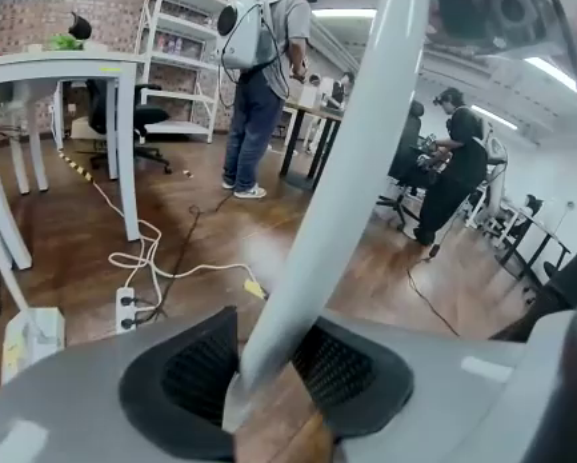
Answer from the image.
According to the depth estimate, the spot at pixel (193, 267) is 0.8 metres from the camera.
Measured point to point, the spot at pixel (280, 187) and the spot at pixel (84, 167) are 1.7 metres apart.
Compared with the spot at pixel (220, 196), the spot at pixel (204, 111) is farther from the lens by 1.4 metres.
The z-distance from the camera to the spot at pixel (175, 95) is 1.8 metres.
